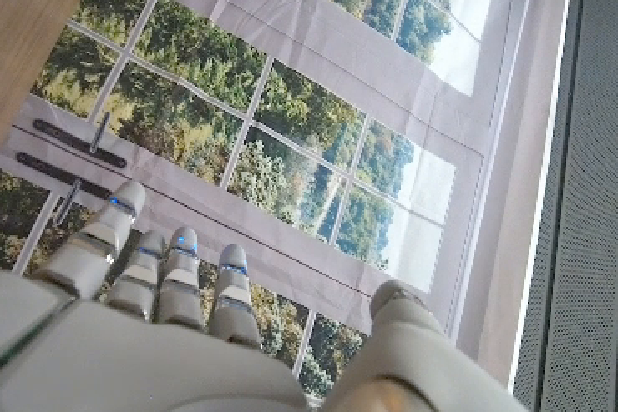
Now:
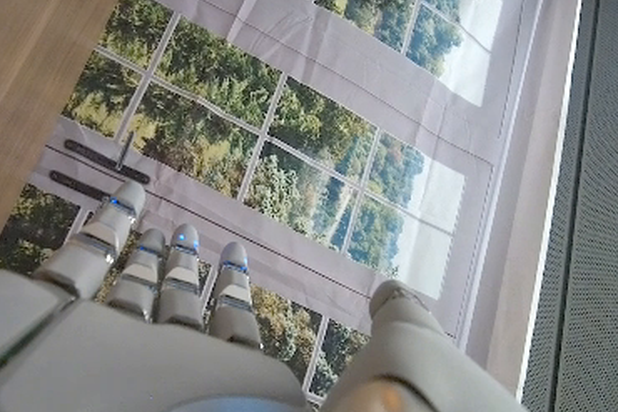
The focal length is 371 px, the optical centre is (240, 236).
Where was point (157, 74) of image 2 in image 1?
[136, 52]
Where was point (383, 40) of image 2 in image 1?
[372, 26]
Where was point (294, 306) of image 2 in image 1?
[280, 299]
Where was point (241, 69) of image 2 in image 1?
[225, 50]
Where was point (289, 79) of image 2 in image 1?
[276, 62]
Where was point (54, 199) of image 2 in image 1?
[21, 183]
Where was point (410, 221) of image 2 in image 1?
[399, 211]
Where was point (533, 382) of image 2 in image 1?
[520, 379]
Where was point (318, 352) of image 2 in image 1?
[305, 347]
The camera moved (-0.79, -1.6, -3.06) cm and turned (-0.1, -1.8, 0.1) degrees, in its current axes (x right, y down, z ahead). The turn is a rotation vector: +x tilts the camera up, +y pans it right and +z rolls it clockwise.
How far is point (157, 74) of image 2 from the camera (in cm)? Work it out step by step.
Same point in image 1: (136, 52)
Lens distortion: small, but non-square pixels can throw off triangulation
Depth ≈ 58.1 cm
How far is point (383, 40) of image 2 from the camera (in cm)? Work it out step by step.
Same point in image 1: (372, 26)
Lens distortion: small, but non-square pixels can throw off triangulation
Depth ≈ 70.9 cm
